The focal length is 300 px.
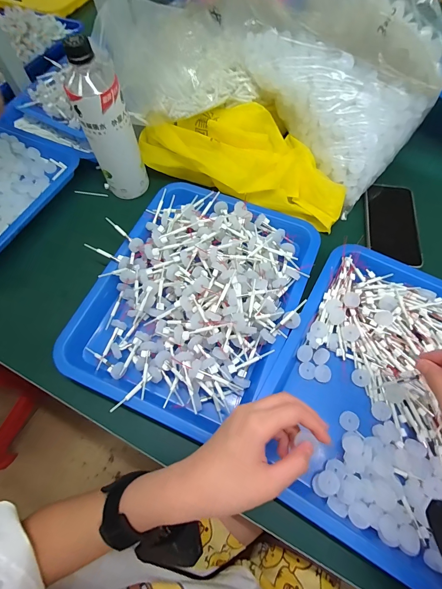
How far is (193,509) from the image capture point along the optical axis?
239 mm

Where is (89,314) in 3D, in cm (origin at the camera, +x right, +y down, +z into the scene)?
(-17.6, 2.7, 40.3)

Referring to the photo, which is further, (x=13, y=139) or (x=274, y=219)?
(x=13, y=139)

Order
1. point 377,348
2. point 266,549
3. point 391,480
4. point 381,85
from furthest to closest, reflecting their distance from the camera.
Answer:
point 266,549 > point 381,85 > point 377,348 > point 391,480

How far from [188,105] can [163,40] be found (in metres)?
0.103

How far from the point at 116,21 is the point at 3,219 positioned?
33.5 centimetres

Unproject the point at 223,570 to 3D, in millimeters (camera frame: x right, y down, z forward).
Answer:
(4, 408, 445)

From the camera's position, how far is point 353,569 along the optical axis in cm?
41.2

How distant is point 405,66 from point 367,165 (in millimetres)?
159

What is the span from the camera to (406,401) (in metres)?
0.354

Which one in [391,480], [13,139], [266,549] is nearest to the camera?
[391,480]

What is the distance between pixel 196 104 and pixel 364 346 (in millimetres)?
416

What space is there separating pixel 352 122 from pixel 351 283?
0.762 feet

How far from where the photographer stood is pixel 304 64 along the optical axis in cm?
42.3

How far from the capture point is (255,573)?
46.7 cm

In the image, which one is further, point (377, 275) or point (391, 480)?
point (377, 275)

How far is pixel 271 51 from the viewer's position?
0.436 metres

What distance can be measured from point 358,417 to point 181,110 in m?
0.481

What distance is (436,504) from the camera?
0.808 ft

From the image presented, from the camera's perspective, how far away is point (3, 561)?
0.261m

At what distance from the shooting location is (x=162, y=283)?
0.399 m

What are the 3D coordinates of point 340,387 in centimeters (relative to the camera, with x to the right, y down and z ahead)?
(14.7, 11.5, 36.9)

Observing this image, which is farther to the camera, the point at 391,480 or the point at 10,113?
the point at 10,113
